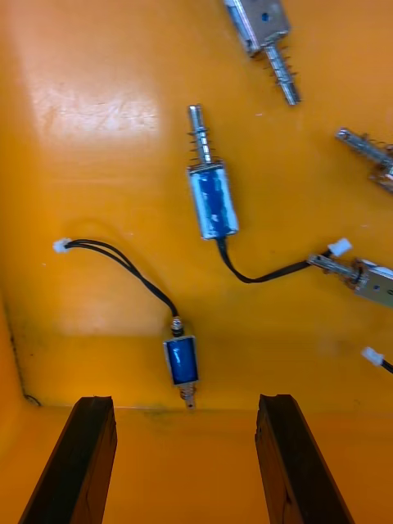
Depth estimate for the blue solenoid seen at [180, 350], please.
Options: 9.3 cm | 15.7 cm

15.7 cm

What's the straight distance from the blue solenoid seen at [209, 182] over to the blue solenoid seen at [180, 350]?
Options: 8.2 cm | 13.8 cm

8.2 cm

